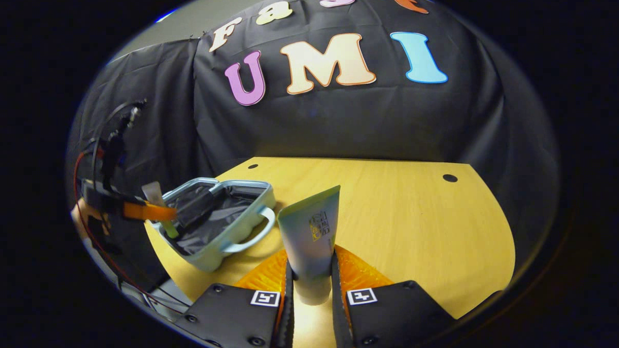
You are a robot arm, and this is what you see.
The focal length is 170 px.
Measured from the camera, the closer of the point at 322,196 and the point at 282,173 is the point at 322,196.
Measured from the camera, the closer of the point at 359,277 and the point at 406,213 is the point at 359,277.
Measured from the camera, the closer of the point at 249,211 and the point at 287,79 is the point at 249,211.
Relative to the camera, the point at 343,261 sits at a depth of 11cm.
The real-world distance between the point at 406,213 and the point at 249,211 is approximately 38cm.
